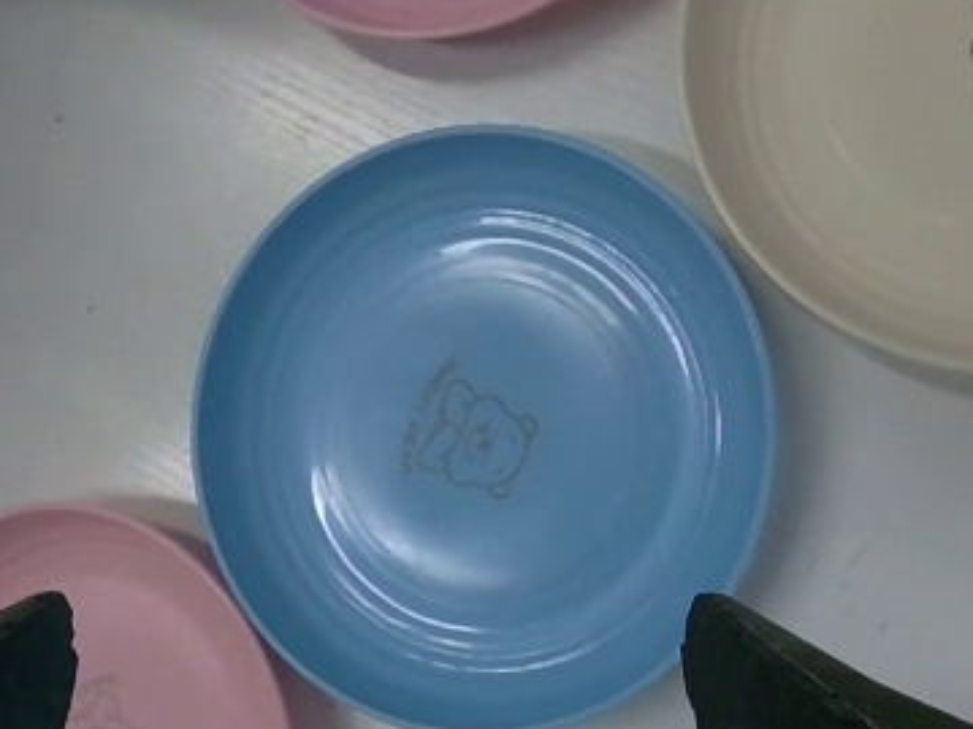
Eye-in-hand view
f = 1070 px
(1) Panning which way, left or right, would be a mistake if you want the cream plate located at column 971, row 79 centred in the shot?
(A) right (B) left
Solution: B
(2) Suppose the right side of the image were blacked out. Would the part of the cream plate located at column 971, row 79 be hidden?
(A) no (B) yes
Solution: B
